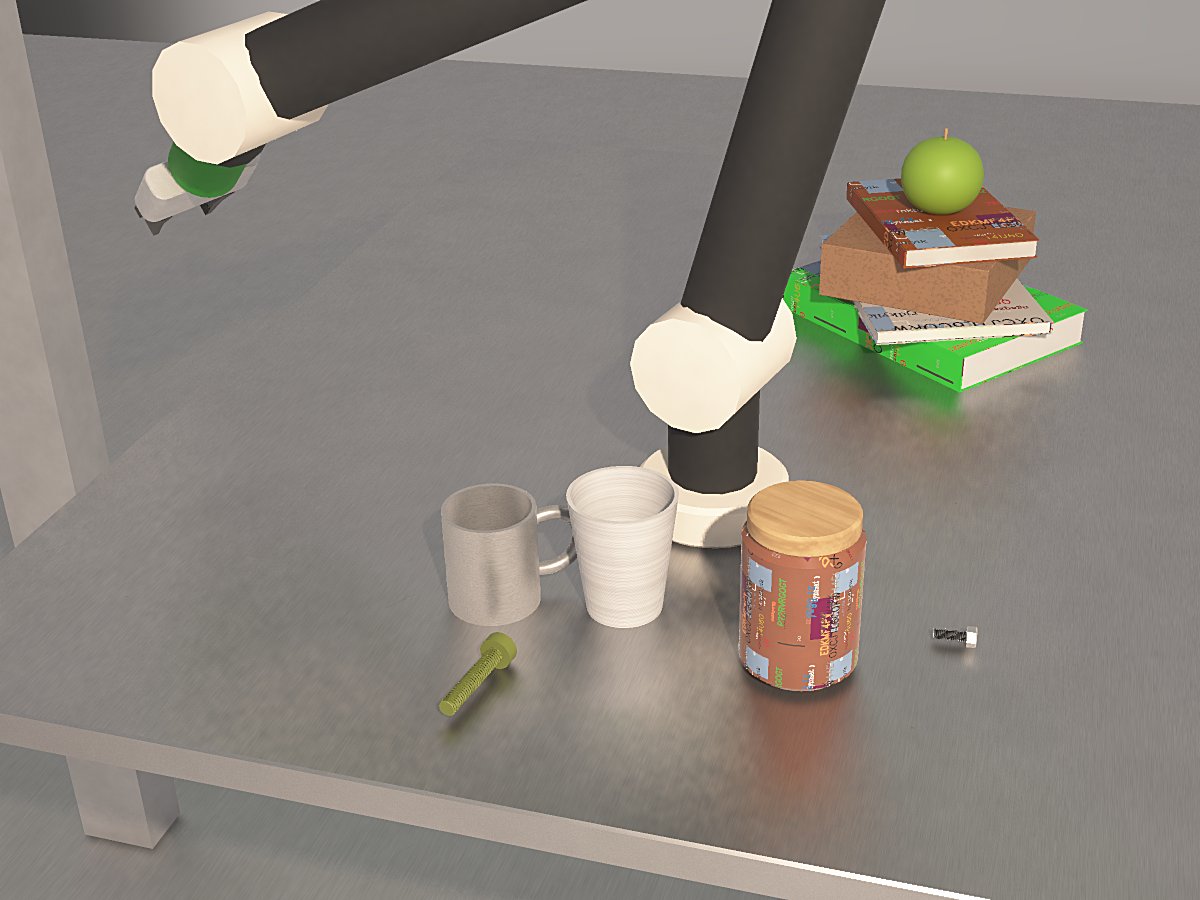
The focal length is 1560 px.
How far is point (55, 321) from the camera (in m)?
1.811
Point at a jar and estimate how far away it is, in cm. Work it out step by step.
Location: (801, 585)
Edges: (799, 690), (805, 481)
Span in the image = sqrt((805 - 799)^2 + (690 - 481)^2) = 209 px
True span: about 13.5 cm
Depth = focal length * true span / span in the image = 1560 * 13.5 / 209 = 100.8 cm
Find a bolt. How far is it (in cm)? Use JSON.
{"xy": [490, 659], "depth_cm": 103.1}
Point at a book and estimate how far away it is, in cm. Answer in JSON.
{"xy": [940, 233], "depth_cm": 140.5}
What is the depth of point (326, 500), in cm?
124.5
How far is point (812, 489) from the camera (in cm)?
101.0
